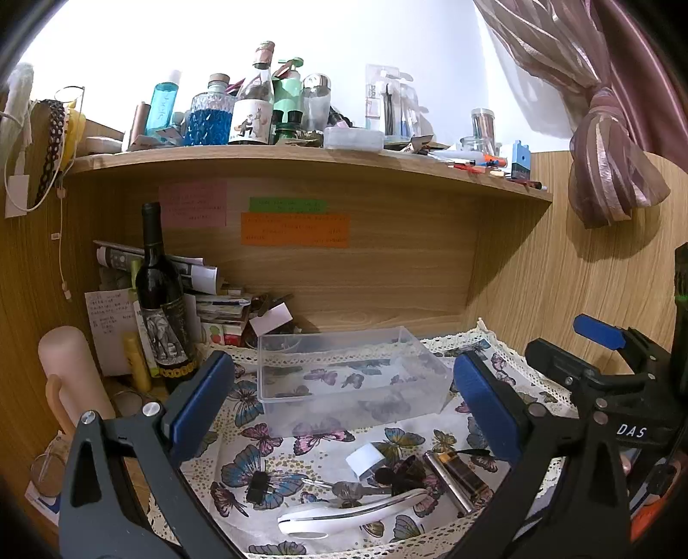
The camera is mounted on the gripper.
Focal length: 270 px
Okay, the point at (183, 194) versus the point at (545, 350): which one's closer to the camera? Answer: the point at (545, 350)
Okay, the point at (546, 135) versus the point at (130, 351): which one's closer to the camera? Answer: the point at (130, 351)
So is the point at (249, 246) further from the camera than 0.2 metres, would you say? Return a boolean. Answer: true
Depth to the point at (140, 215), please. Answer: approx. 0.400 metres
